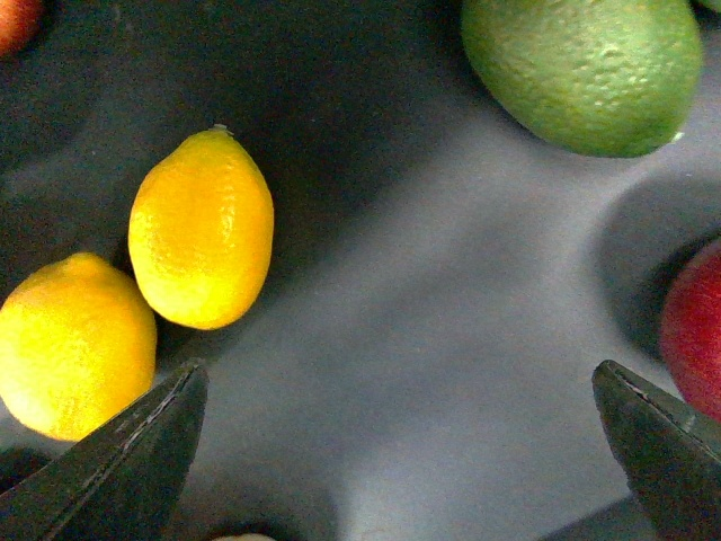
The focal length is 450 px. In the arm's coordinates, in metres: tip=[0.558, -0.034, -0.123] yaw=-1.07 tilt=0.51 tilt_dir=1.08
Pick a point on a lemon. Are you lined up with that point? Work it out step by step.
Lemon: at (202, 228)
Spot straight below the gripper: (446, 302)
Offset right in the picture ≈ -0.085 m
Offset up in the picture ≈ 0.032 m
Picture right, in the arm's axes = (cos(yaw), sin(yaw)) = (cos(-1.07), sin(-1.07)) = (0.480, -0.877)
Picture up, in the arm's axes = (-sin(yaw), cos(yaw)) = (0.877, 0.480)
Move = offset right × picture right + offset up × picture up = -0.085 × (0.480, -0.877) + 0.032 × (0.877, 0.480) = (-0.013, 0.090) m
Target = tip + move = (0.558, -0.034) + (-0.013, 0.090) = (0.545, 0.056) m
Distance to move = √((-0.013)² + 0.090²) = 0.091 m
Lined up (within 0.02 m)? 0.091 ≥ 0.02, so no
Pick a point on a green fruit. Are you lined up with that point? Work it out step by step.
Green fruit: at (580, 67)
Spot straight below the gripper: (446, 302)
Offset right in the picture ≈ 0.043 m
Offset up in the picture ≈ 0.085 m
Picture right, in the arm's axes = (cos(yaw), sin(yaw)) = (cos(-1.07), sin(-1.07)) = (0.480, -0.877)
Picture up, in the arm's axes = (-sin(yaw), cos(yaw)) = (0.877, 0.480)
Move = offset right × picture right + offset up × picture up = 0.043 × (0.480, -0.877) + 0.085 × (0.877, 0.480) = (0.095, 0.003) m
Target = tip + move = (0.558, -0.034) + (0.095, 0.003) = (0.653, -0.031) m
Distance to move = √(0.095² + 0.003²) = 0.095 m
Lined up (within 0.02 m)? 0.095 ≥ 0.02, so no
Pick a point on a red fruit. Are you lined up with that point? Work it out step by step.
Red fruit: at (695, 327)
Spot straight below the gripper: (446, 302)
Offset right in the picture ≈ 0.091 m
Offset up in the picture ≈ 0.000 m
Picture right, in the arm's axes = (cos(yaw), sin(yaw)) = (cos(-1.07), sin(-1.07)) = (0.480, -0.877)
Picture up, in the arm's axes = (-sin(yaw), cos(yaw)) = (0.877, 0.480)
Move = offset right × picture right + offset up × picture up = 0.091 × (0.480, -0.877) + 0.000 × (0.877, 0.480) = (0.044, -0.080) m
Target = tip + move = (0.558, -0.034) + (0.044, -0.080) = (0.602, -0.114) m
Distance to move = √(0.044² + (-0.080)²) = 0.091 m
Lined up (within 0.02 m)? 0.091 ≥ 0.02, so no
